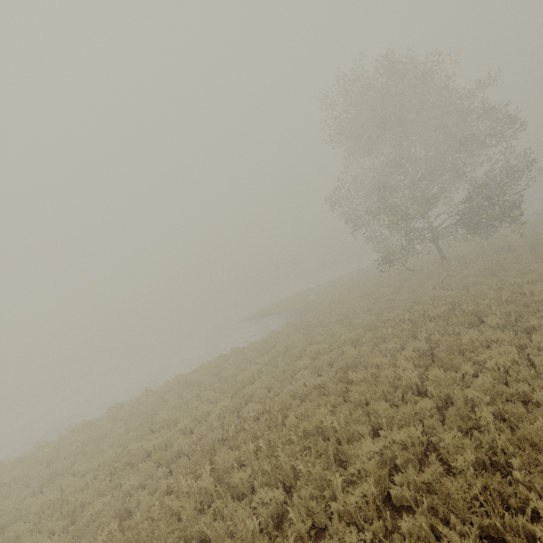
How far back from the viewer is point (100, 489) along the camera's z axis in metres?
8.12

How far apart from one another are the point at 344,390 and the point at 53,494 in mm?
9634

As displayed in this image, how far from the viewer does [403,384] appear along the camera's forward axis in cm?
805

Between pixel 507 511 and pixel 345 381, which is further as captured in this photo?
pixel 345 381

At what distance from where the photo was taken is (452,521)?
4164 mm

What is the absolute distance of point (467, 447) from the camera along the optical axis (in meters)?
5.13

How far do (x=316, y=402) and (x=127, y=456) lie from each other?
705cm

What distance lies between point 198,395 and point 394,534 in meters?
11.4

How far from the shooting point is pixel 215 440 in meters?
8.58

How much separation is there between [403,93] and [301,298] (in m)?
22.5

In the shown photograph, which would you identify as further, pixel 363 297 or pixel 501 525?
pixel 363 297

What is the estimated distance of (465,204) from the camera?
66.3 ft

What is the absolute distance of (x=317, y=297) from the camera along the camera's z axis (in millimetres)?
31156

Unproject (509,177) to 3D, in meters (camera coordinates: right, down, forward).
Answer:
(19.16, -7.55, 21.86)

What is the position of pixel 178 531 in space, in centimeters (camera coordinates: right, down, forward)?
(-191, 535, 558)

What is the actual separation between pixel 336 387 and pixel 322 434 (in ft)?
8.08

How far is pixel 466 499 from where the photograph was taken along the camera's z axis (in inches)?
171

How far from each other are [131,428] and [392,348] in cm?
1189

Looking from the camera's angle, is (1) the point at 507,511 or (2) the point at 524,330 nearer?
(1) the point at 507,511

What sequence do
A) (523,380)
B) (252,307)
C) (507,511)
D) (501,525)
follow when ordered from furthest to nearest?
(252,307) > (523,380) > (507,511) > (501,525)

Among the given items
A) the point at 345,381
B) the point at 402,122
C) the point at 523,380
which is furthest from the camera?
the point at 402,122
